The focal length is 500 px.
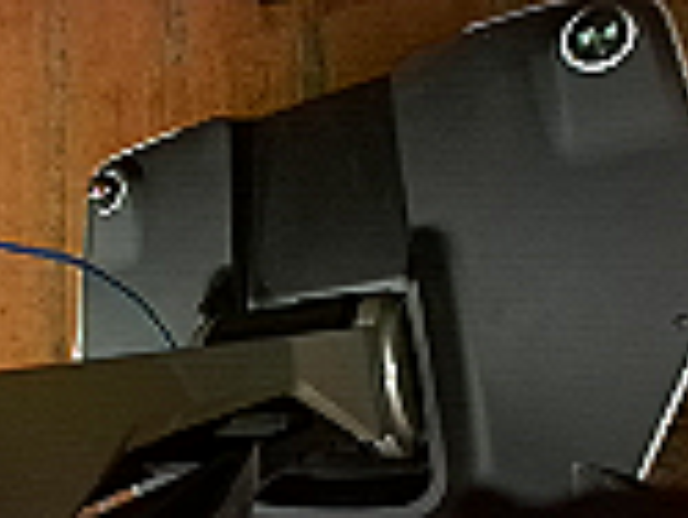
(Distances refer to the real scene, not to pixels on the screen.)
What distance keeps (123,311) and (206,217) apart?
148mm

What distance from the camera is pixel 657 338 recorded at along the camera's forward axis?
13.78 inches

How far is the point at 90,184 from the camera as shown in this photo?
0.605 meters

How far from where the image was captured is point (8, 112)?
108.4 cm

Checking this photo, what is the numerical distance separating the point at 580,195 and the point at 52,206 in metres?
1.001

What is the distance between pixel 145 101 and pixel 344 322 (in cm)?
77.7

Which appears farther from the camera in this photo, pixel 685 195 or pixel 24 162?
pixel 24 162

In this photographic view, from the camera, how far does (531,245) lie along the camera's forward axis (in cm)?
39.5

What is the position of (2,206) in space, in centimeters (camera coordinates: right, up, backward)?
(-73.6, 11.3, -106.5)

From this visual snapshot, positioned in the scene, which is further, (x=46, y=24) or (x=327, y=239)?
(x=46, y=24)

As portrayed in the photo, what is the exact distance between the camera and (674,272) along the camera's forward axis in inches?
13.95

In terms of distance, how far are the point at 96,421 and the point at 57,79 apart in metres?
1.108

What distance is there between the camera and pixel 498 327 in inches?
15.25

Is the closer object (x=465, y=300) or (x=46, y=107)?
(x=465, y=300)

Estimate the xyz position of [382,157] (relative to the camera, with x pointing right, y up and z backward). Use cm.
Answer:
(3.8, 10.1, -49.4)

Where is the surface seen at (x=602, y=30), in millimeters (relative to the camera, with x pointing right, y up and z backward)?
(202, 179, -390)

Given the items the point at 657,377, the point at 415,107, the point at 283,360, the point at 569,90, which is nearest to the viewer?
the point at 283,360

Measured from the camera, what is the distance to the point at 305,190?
53.2 cm

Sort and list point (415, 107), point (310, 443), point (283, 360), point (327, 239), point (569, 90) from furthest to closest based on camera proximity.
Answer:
point (327, 239) → point (415, 107) → point (569, 90) → point (310, 443) → point (283, 360)

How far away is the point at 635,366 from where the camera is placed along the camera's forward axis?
1.154ft

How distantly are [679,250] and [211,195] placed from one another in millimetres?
430

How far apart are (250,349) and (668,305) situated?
11.60 inches

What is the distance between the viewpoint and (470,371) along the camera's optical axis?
384 millimetres
